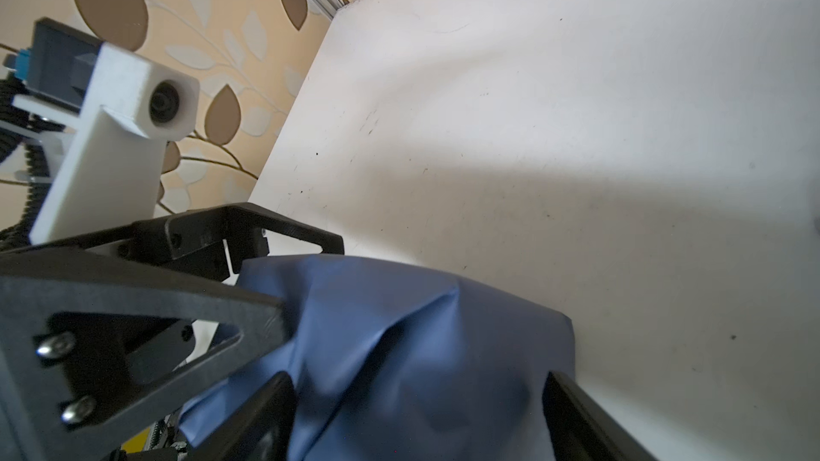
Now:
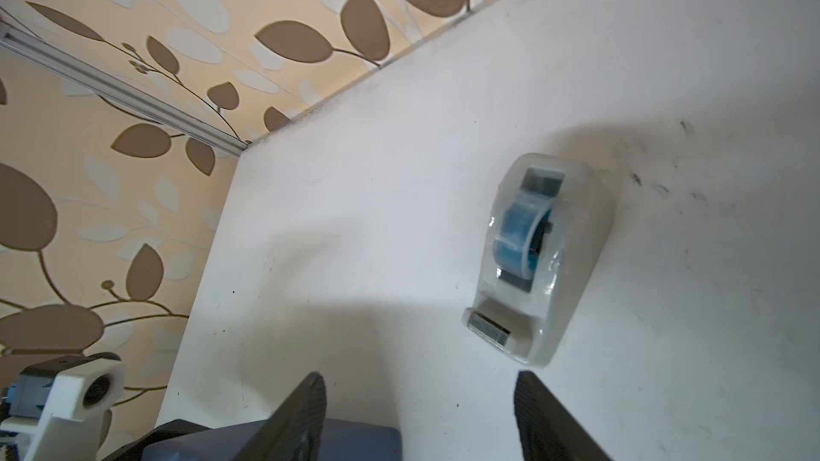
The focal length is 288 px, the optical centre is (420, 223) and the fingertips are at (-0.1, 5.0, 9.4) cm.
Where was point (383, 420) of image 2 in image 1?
[553, 308]
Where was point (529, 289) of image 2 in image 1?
out of view
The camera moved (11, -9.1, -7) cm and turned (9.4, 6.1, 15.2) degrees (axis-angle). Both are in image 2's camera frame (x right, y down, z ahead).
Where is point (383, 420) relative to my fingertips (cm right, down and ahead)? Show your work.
Same point in image 1: (553, 308)
Lens distortion: small
Without the rotation = (553, 308) rotated by (-9.4, -6.1, -15.2) degrees = (547, 321)
Parallax in x = 547 - 383 = 164 px
Pixels from centre = 547 - 420 = 127 px
Depth = (focal length × move right - pixels from centre × move ahead) / parallax = (288 × 11 - 127 × (-7)) / 164 = (3168 - (-889)) / 164 = 4057 / 164 = 24.7 cm
Right of the camera ≈ -3.2 cm
Down from the camera ≈ 15.8 cm
Offset = (right, down, depth) - fingertips = (-3.2, 15.8, 24.7) - (-0.1, 5.0, 9.4) = (-3.1, 10.8, 15.3) cm
Is that point where the fingertips would close? no
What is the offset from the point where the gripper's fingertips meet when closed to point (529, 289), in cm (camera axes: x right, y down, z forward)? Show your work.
Same point in image 1: out of view, so can't triangulate
Depth by eye ≈ 16.8 cm
Right of the camera ≈ 6.3 cm
Down from the camera ≈ 3.6 cm
Offset = (right, down, depth) - fingertips = (6.3, 3.6, 16.8) - (-0.1, 5.0, 9.4) = (6.4, -1.4, 7.4) cm
Is that point where the fingertips would close? no
